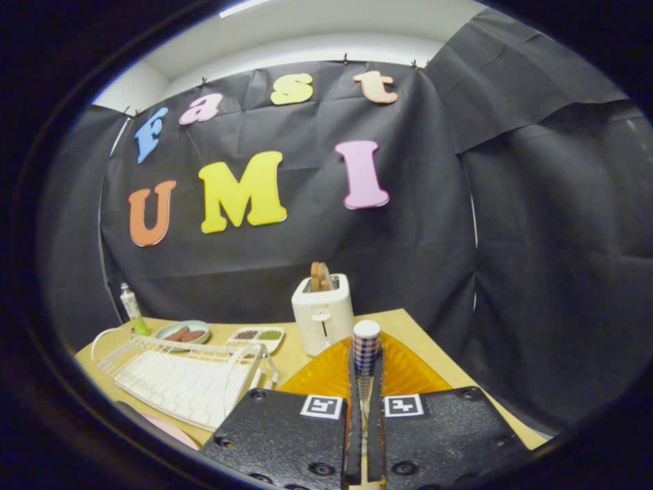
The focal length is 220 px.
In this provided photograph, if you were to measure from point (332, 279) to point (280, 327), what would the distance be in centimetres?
25.1

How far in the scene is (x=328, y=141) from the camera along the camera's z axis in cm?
76.5

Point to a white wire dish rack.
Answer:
[180, 378]

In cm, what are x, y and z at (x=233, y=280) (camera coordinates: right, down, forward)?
(-35.1, 14.4, 75.6)

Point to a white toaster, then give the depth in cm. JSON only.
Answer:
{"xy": [323, 316], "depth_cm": 40.3}

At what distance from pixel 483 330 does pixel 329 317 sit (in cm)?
72.8

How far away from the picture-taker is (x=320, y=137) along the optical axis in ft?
2.508

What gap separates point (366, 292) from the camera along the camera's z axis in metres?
0.775

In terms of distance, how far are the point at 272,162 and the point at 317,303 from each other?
626 mm

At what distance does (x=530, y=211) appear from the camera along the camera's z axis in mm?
415

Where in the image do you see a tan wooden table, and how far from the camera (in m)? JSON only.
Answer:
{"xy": [415, 327], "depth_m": 0.494}

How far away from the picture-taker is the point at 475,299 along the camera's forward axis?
0.737 metres

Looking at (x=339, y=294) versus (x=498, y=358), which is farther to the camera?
(x=498, y=358)

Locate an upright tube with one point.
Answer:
(131, 307)

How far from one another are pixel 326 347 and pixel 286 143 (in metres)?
0.787

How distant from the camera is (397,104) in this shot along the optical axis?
0.734 meters

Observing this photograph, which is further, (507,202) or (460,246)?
(460,246)

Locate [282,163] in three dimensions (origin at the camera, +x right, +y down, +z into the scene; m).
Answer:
(-0.176, -0.346, 0.762)

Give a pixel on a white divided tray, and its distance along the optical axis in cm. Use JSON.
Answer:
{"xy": [256, 335], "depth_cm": 54.9}

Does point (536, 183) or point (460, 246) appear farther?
point (460, 246)

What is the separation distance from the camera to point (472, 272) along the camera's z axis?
73.8 centimetres

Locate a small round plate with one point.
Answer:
(183, 332)

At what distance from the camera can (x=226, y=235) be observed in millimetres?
758
